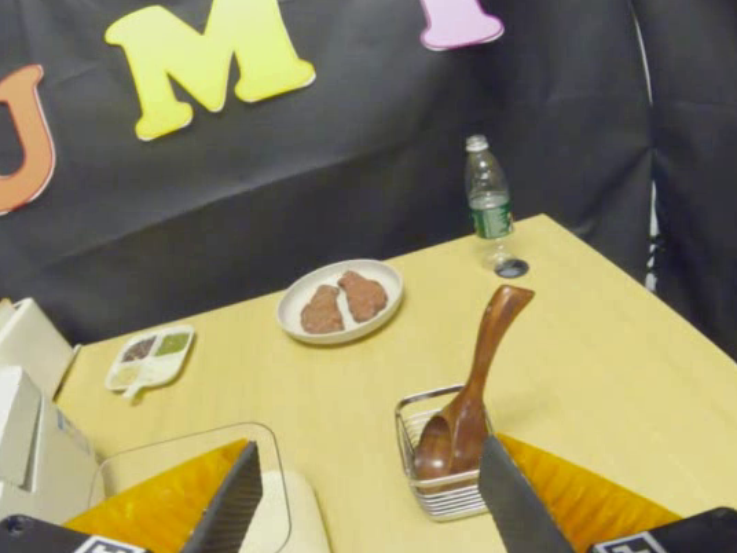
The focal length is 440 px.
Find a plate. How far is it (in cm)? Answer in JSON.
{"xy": [369, 268], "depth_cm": 74.7}
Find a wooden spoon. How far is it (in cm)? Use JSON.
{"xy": [448, 450], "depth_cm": 33.8}
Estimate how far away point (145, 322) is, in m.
0.875
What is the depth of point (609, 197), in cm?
92.1
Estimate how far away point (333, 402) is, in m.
0.508
